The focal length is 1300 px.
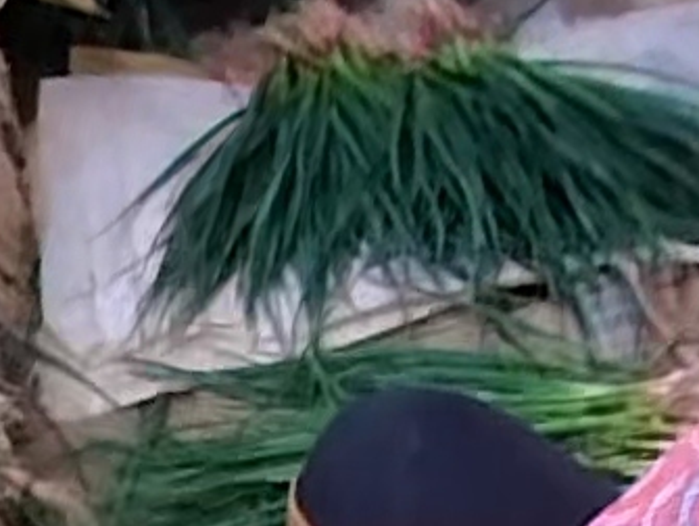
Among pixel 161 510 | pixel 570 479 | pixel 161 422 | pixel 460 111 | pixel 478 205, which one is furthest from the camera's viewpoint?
pixel 460 111

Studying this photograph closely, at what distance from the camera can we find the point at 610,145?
1534 mm

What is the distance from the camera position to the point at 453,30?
177.5 centimetres

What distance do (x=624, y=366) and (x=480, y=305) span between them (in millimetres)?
155

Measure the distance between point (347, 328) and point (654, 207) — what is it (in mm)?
409

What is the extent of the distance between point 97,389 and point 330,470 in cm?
76.8

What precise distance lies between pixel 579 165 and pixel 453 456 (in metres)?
0.980

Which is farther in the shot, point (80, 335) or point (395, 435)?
point (80, 335)

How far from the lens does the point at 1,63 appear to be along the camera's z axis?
146.4 centimetres

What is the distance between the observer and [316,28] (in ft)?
5.774

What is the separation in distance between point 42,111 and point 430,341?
64.4 cm

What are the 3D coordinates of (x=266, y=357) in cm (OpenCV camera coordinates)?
(-8.1, 9.3, 126.3)

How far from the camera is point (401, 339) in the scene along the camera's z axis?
1.260m

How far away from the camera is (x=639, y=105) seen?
63.65 inches

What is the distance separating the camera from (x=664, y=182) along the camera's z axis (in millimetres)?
1502

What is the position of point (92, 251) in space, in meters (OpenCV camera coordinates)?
(-0.276, -0.012, 1.405)

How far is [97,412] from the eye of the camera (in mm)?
1260

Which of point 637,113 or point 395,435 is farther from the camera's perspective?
point 637,113

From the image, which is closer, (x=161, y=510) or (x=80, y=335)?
(x=161, y=510)

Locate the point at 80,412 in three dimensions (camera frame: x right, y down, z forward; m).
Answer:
(-0.260, 0.144, 1.253)

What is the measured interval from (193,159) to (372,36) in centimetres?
32.9

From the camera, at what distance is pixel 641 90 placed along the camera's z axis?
1.647 metres

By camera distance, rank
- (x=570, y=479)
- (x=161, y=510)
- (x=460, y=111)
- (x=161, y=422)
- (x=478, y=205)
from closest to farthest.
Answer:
(x=570, y=479) → (x=161, y=510) → (x=161, y=422) → (x=478, y=205) → (x=460, y=111)
